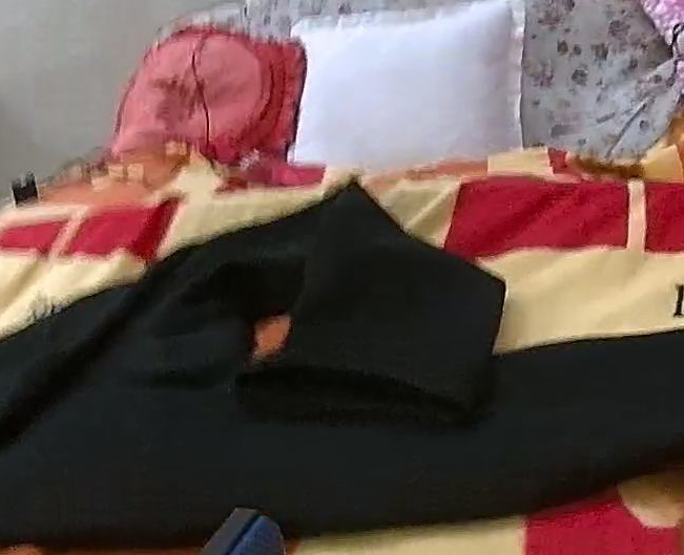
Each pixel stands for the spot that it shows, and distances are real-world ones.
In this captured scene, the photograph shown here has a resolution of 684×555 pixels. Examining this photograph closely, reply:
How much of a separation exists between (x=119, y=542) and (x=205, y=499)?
41mm

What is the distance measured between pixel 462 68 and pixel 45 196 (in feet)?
2.23

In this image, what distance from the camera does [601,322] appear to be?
33.3 centimetres

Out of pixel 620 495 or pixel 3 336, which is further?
pixel 3 336

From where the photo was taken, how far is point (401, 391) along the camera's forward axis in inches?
10.55

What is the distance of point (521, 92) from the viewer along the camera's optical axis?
100.7 cm

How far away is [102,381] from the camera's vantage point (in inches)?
13.03

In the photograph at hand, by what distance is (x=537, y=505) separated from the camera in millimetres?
212

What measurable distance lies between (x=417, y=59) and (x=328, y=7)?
26.4 centimetres

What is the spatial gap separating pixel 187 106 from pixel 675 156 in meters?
0.78

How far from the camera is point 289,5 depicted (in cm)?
113.5

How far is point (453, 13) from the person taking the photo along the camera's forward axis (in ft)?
3.21

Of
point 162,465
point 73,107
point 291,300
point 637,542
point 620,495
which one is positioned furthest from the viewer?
point 73,107

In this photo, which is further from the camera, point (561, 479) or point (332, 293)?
point (332, 293)

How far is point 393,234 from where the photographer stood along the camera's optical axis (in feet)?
1.27

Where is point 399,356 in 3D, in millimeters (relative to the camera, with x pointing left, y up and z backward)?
(-26, -35, -290)

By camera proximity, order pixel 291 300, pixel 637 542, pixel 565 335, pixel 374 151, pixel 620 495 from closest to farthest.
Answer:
pixel 637 542
pixel 620 495
pixel 565 335
pixel 291 300
pixel 374 151

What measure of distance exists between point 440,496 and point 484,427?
43 mm

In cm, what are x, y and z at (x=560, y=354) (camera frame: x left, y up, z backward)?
(-10.3, -3.6, -29.2)

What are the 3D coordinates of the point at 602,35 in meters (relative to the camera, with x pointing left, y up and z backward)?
(-0.411, 0.418, -0.970)

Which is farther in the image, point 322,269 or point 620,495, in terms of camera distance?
point 322,269

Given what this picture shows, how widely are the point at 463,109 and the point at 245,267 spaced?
0.62m

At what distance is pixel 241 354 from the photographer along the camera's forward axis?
1.116ft
